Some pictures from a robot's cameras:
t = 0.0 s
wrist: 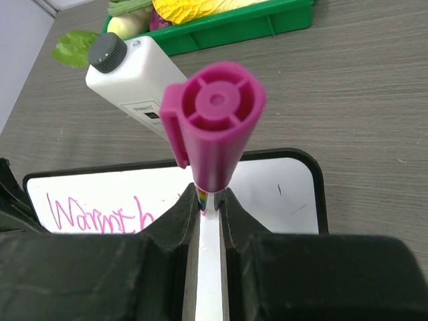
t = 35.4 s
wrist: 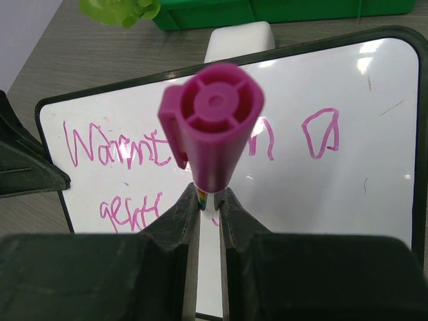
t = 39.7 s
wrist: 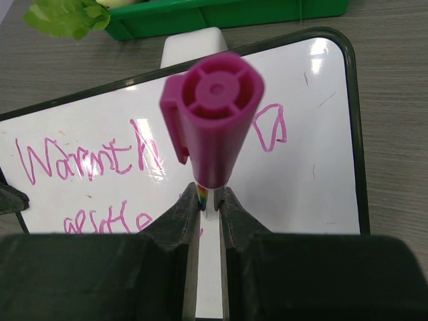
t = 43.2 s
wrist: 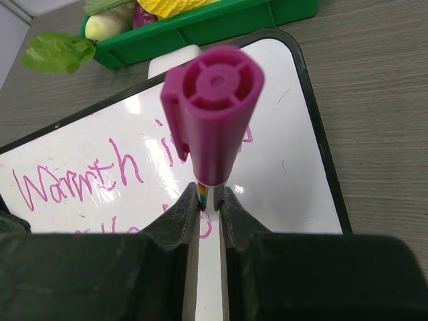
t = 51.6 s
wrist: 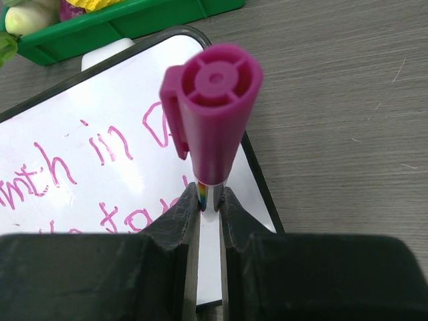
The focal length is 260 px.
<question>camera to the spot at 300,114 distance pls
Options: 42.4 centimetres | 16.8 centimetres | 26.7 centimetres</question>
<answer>26.7 centimetres</answer>
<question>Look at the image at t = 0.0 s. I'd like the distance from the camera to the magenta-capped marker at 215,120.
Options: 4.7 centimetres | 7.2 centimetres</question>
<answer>4.7 centimetres</answer>
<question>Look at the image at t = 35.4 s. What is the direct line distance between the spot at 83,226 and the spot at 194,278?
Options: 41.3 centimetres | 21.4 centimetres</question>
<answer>21.4 centimetres</answer>
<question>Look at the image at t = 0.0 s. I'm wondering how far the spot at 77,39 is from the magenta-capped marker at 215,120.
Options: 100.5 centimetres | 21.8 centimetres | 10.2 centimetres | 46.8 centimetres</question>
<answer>46.8 centimetres</answer>
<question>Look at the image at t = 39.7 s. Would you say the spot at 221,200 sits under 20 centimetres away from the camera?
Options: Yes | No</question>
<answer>Yes</answer>
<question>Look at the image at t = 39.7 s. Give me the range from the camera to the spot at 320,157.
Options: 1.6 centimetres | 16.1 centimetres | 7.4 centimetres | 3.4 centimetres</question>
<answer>16.1 centimetres</answer>
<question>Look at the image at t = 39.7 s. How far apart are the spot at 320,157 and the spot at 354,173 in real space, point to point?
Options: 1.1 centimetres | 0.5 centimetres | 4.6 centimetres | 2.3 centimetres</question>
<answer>2.3 centimetres</answer>
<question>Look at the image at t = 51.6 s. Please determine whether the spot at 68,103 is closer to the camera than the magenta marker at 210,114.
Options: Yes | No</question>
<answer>No</answer>
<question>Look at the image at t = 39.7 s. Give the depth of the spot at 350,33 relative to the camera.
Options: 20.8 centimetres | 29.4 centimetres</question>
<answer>29.4 centimetres</answer>
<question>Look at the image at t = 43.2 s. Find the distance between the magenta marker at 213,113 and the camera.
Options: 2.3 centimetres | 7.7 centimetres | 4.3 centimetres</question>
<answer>4.3 centimetres</answer>
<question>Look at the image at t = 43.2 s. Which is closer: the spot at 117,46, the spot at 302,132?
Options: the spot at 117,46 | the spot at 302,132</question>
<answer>the spot at 302,132</answer>
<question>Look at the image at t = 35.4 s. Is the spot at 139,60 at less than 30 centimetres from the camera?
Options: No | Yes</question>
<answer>No</answer>
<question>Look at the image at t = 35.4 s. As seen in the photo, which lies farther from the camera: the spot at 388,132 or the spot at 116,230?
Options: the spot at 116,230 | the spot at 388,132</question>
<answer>the spot at 116,230</answer>
